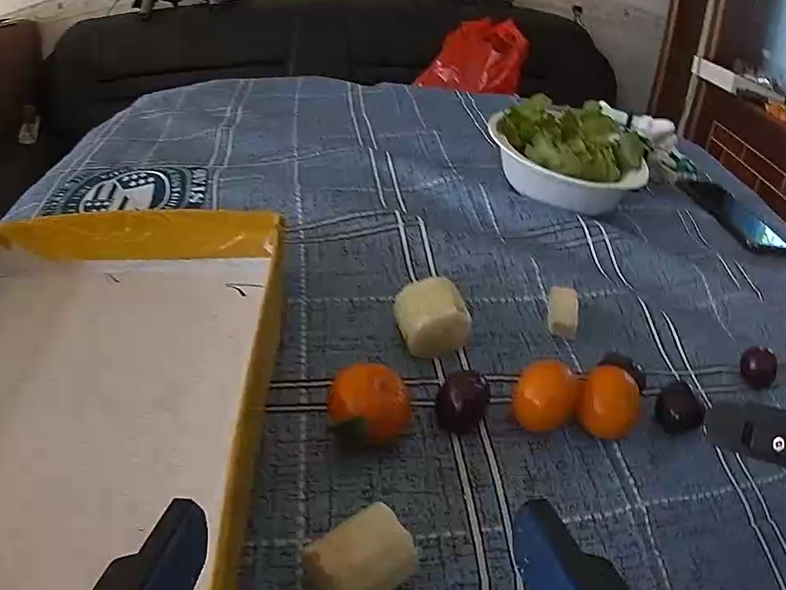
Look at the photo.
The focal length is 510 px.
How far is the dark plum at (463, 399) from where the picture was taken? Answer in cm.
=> 22.7 cm.
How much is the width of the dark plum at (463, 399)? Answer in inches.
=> 1.0 in.
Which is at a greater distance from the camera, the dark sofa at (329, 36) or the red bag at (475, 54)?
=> The dark sofa.
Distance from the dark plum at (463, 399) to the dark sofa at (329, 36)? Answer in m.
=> 1.447 m.
